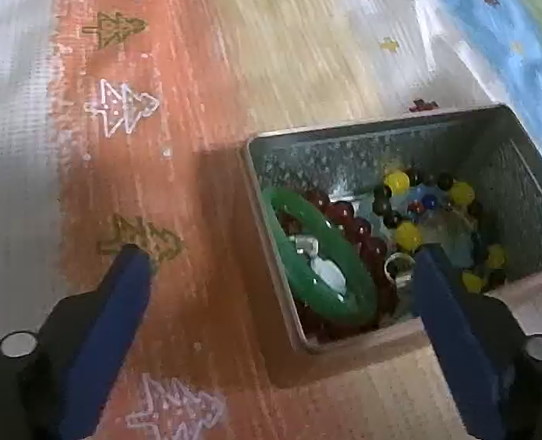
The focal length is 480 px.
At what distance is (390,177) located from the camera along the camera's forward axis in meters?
0.25

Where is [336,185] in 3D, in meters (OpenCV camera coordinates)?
(0.034, -0.018, 0.247)

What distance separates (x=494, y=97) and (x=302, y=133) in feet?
0.67

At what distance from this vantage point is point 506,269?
24.1 cm

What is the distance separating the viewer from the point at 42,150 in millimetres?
235

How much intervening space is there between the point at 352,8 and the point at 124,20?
171 mm

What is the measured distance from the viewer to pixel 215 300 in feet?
0.74

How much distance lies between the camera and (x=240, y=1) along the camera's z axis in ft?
1.05

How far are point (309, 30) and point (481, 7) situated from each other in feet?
0.60

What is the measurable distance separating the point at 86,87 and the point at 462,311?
9.53 inches

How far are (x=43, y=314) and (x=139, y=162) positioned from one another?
95mm

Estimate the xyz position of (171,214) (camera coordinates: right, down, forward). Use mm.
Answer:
(-50, -2, 238)

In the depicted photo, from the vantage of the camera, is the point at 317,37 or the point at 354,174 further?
the point at 317,37

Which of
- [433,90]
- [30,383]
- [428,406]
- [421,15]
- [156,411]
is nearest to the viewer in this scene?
[30,383]

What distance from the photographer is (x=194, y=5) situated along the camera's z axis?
0.31 metres

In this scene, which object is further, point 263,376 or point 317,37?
point 317,37

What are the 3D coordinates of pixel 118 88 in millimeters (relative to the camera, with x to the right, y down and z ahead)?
(-90, -75, 264)

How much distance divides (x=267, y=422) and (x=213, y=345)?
4.3 centimetres

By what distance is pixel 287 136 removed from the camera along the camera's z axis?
0.20 m

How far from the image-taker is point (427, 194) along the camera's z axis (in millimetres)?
261

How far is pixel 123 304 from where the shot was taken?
0.335ft

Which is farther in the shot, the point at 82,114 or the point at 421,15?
the point at 421,15

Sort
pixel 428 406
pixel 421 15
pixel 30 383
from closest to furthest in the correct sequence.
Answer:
pixel 30 383 → pixel 428 406 → pixel 421 15
